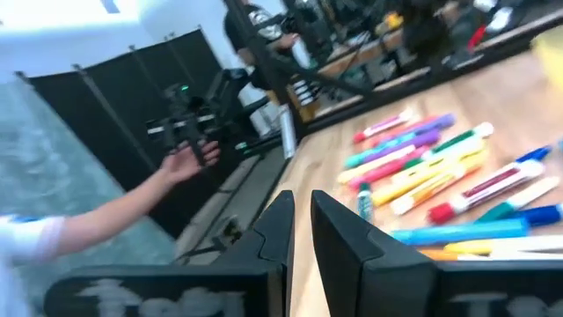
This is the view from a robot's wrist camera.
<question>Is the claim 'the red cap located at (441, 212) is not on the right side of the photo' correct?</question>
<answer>no</answer>
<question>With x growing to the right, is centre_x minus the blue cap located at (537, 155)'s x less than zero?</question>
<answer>yes</answer>
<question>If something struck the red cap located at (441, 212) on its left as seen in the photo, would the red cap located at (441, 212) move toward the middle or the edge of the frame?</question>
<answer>the edge</answer>
